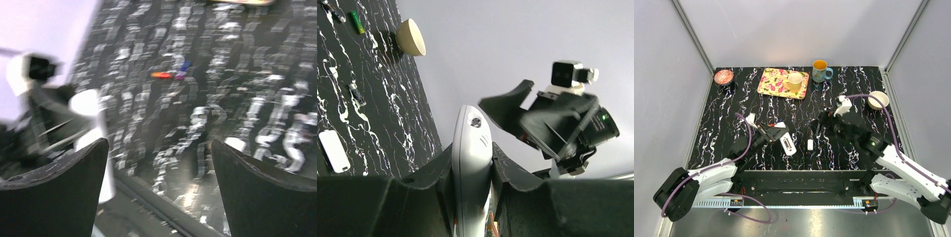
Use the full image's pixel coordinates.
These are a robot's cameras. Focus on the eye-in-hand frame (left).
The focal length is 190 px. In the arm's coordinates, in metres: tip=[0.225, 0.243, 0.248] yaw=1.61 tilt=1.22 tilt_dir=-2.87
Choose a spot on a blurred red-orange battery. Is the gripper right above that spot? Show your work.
Blurred red-orange battery: at (161, 75)
Spot straight below the gripper: (231, 162)
Error right in the image ≈ -0.138 m
Error up in the image ≈ 0.210 m
Image right, in the arm's axes = (cos(yaw), sin(yaw)) = (cos(1.61), sin(1.61)) = (-0.039, 0.999)
Image up, in the arm's axes = (-sin(yaw), cos(yaw)) = (-0.999, -0.039)
Move = error right · image right + error up · image up = -0.138 · (-0.039, 0.999) + 0.210 · (-0.999, -0.039) = (-0.204, -0.146) m
Goal = tip + move = (0.225, 0.243) + (-0.204, -0.146) = (0.021, 0.097) m
Distance to move = √((-0.204)² + (-0.146)²) = 0.251 m
Lined up (within 0.02 m)? 0.251 ≥ 0.02, so no
